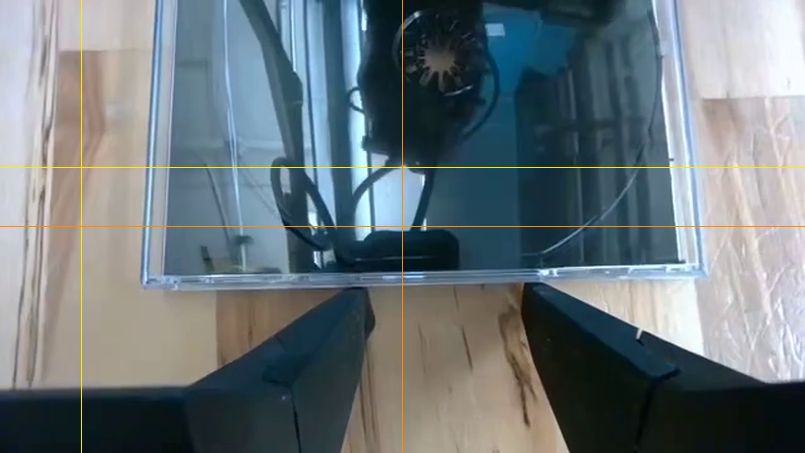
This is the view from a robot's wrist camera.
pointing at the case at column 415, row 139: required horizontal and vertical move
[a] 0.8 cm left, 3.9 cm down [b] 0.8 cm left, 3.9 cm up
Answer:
b
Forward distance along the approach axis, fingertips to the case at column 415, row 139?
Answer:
1.6 cm.
